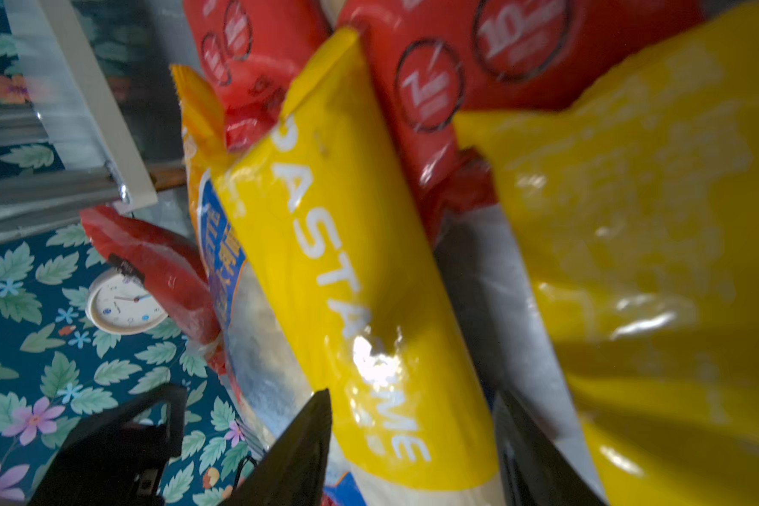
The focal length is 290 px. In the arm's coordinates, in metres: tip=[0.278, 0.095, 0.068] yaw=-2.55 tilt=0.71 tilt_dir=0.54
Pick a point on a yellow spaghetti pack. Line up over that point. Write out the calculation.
Yellow spaghetti pack: at (318, 205)
Spot straight below the gripper: (425, 384)
Gap right in the image ≈ -0.036 m
Gap up in the image ≈ 0.056 m
Image right, in the arm's axes = (cos(yaw), sin(yaw)) = (cos(-2.55), sin(-2.55)) = (-0.830, -0.558)
Image up, in the arm's axes = (-sin(yaw), cos(yaw)) = (0.558, -0.830)
Move = gap right * image right + gap up * image up = -0.036 * (-0.830, -0.558) + 0.056 * (0.558, -0.830) = (0.061, -0.026) m
New position = tip + move = (0.278, 0.095) + (0.061, -0.026) = (0.339, 0.069) m
Distance to move = sqrt(0.061^2 + (-0.026)^2) = 0.066 m
Lined up before the move (within 0.02 m)? 0.066 >= 0.02, so no
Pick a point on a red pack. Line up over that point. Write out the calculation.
Red pack: at (259, 34)
Spot straight below the gripper: (425, 384)
Gap right in the image ≈ -0.093 m
Gap up in the image ≈ 0.107 m
Image right, in the arm's axes = (cos(yaw), sin(yaw)) = (cos(-2.55), sin(-2.55)) = (-0.830, -0.558)
Image up, in the arm's axes = (-sin(yaw), cos(yaw)) = (0.558, -0.830)
Move = gap right * image right + gap up * image up = -0.093 * (-0.830, -0.558) + 0.107 * (0.558, -0.830) = (0.137, -0.037) m
New position = tip + move = (0.278, 0.095) + (0.137, -0.037) = (0.415, 0.058) m
Distance to move = sqrt(0.137^2 + (-0.037)^2) = 0.142 m
Lined up before the move (within 0.02 m)? 0.142 >= 0.02, so no
